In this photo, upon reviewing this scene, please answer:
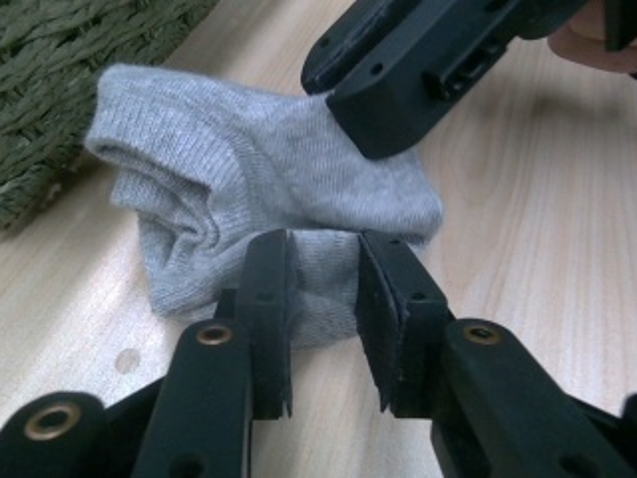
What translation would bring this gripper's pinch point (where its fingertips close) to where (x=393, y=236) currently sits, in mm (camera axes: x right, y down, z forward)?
(16, -8, -20)

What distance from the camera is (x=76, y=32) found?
114 millimetres

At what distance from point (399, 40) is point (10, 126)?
0.10m

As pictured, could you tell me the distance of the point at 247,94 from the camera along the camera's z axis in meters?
0.10

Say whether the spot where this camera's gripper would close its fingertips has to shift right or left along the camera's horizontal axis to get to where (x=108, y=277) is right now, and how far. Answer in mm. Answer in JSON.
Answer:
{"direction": "left", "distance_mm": 59}

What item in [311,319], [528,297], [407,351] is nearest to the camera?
[407,351]

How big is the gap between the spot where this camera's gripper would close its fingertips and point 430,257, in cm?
4.8

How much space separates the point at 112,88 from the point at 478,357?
87 millimetres

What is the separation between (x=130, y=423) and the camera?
60mm

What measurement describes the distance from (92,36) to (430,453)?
0.488 feet

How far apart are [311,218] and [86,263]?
0.07 metres

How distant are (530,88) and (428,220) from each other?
0.14 m

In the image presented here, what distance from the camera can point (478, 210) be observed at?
161 millimetres

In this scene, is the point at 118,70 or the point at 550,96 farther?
the point at 550,96

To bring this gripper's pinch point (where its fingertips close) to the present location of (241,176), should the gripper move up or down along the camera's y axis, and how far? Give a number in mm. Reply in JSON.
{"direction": "up", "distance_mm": 22}

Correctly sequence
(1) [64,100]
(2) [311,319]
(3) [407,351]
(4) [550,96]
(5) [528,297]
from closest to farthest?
(3) [407,351] < (2) [311,319] < (1) [64,100] < (5) [528,297] < (4) [550,96]

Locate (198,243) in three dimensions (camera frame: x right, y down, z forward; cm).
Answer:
(-2.6, 0.1, 9.2)

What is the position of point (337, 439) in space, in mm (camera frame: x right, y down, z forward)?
(5, 51, 110)

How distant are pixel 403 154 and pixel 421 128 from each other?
1.2 centimetres

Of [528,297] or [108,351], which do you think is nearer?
[108,351]

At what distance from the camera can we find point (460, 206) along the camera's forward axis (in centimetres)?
16.0

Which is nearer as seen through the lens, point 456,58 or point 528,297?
point 456,58

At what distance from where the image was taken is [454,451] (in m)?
0.07

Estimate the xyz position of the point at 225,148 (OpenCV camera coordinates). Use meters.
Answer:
(-0.021, -0.020, 0.096)

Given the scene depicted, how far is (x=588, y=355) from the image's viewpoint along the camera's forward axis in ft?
0.46

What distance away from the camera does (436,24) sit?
8.5 centimetres

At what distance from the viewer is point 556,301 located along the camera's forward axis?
0.15 m
